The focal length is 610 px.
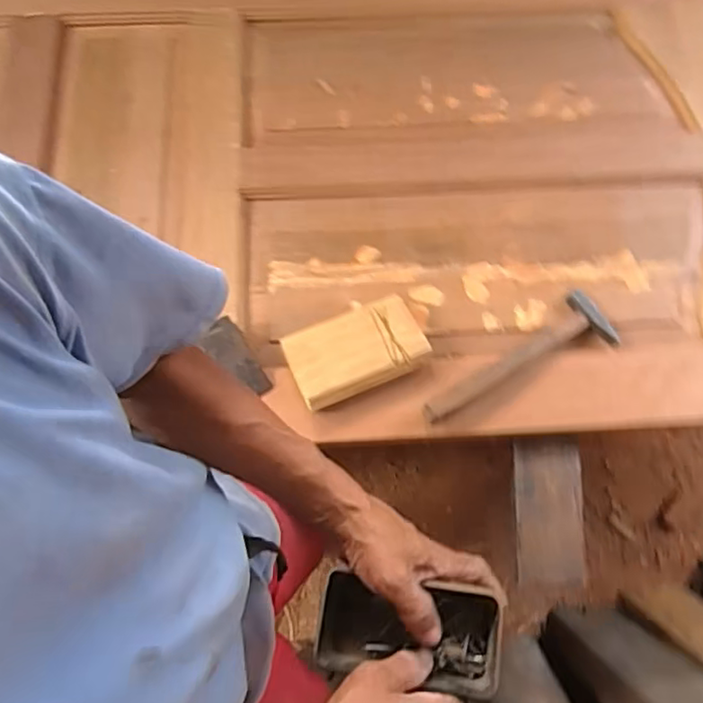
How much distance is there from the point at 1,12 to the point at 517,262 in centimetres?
88.0

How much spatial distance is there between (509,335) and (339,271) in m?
0.25

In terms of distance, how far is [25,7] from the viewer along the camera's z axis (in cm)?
95.3

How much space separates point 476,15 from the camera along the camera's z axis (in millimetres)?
1034

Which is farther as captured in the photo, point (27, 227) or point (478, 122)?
point (478, 122)

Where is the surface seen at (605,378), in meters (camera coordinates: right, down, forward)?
(0.322, 0.035, 0.780)

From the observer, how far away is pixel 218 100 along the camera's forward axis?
0.94m

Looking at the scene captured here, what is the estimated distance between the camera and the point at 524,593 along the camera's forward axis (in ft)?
4.38

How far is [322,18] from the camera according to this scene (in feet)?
3.26

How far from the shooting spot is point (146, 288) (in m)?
0.40

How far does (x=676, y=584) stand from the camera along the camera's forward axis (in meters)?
1.29

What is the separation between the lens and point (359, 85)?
96.0 centimetres

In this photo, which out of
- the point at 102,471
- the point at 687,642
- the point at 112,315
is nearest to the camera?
the point at 102,471

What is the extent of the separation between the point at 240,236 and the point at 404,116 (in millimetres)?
322

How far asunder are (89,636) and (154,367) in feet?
0.71

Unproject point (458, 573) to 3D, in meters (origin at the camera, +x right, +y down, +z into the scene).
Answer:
(0.089, 0.184, 0.509)

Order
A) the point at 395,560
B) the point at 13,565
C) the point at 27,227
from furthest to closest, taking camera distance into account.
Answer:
the point at 395,560
the point at 27,227
the point at 13,565

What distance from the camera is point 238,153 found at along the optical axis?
2.982 ft

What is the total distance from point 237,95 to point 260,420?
2.108 ft

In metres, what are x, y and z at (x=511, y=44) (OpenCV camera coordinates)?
(0.267, -0.511, 1.021)

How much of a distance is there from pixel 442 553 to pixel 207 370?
24.6 centimetres

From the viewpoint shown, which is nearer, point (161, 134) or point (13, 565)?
point (13, 565)

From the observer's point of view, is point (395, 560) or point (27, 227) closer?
point (27, 227)
